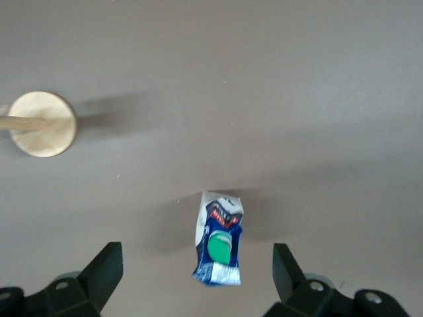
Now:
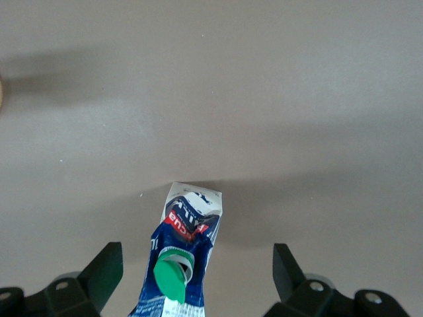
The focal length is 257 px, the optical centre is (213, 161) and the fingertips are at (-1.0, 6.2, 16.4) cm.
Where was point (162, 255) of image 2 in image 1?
[212, 236]
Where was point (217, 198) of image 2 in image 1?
[238, 202]
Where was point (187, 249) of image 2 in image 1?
[227, 231]
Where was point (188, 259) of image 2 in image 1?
[228, 238]
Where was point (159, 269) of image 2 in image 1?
[211, 245]
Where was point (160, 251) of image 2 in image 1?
[210, 234]
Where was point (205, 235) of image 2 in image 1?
[237, 224]
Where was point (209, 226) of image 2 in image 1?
[238, 219]
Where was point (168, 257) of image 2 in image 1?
[216, 237]
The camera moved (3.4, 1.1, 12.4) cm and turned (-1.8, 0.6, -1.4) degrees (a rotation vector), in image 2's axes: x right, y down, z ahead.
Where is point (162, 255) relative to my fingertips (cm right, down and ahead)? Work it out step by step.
In image 1: (212, 236)
Lens distortion: small
Corrected for the turn = (212, 236) rotated by (1.8, -0.6, 1.4) degrees = (208, 227)
Disparity in x = 208 - 162 = 46 px
Pixels from centre = 208 - 213 = -5 px
Depth = (focal length * move right - pixels from centre * move ahead) / disparity = (257 * 3.4 - (-5) * 12.4) / 46 = (873.8 - (-62)) / 46 = 935.8 / 46 = 20.3 cm
Right of the camera = (x - centre x) * depth / focal length = (162 - 213) * 20.3 / 257 = -4.0 cm
Down from the camera = (y - centre y) * depth / focal length = (255 - 161) * 20.3 / 257 = 7.4 cm
Offset = (right, down, depth) - fingertips = (-4.0, 7.4, 20.3) - (-1.0, 6.2, 16.4) = (-3.0, 1.2, 3.9) cm
Between the fingers? no
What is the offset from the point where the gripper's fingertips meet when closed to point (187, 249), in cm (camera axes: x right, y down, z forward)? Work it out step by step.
In image 1: (227, 231)
Lens distortion: small
Corrected for the turn = (227, 231) rotated by (1.8, -0.6, 1.4) degrees = (223, 223)
Disparity in x = 223 - 187 = 36 px
Pixels from centre = 223 - 213 = 10 px
Depth = (focal length * move right - pixels from centre * move ahead) / disparity = (257 * 3.4 - 10 * 12.4) / 36 = (873.8 - 124) / 36 = 749.8 / 36 = 20.8 cm
Right of the camera = (x - centre x) * depth / focal length = (187 - 213) * 20.8 / 257 = -2.1 cm
Down from the camera = (y - centre y) * depth / focal length = (249 - 161) * 20.8 / 257 = 7.1 cm
Offset = (right, down, depth) - fingertips = (-2.1, 7.1, 20.8) - (-1.0, 6.2, 16.4) = (-1.1, 0.9, 4.4) cm
Between the fingers? no
